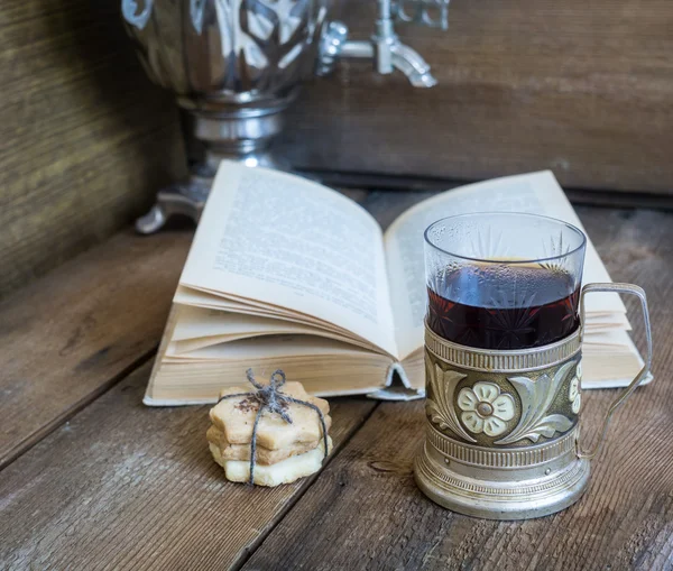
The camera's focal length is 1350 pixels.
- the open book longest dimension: 22.9 cm
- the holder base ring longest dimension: 7.3 cm
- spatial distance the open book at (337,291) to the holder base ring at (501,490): 16.8 cm
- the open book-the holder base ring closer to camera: the holder base ring
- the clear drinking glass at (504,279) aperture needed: 6.7 cm
